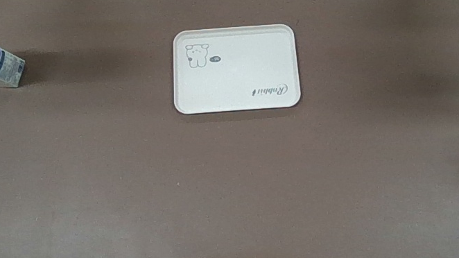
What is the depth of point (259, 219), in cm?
101.3
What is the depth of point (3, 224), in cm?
101.8
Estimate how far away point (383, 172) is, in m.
1.04
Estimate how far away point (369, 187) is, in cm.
102.7
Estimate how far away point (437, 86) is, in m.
1.11
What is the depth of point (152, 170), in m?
1.06
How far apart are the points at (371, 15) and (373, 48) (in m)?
0.09
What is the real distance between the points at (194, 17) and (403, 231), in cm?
71.1
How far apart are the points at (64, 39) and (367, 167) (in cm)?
81.6
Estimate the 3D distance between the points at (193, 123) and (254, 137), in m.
0.15
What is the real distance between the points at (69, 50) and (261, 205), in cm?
61.7
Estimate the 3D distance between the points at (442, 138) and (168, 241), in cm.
66.9
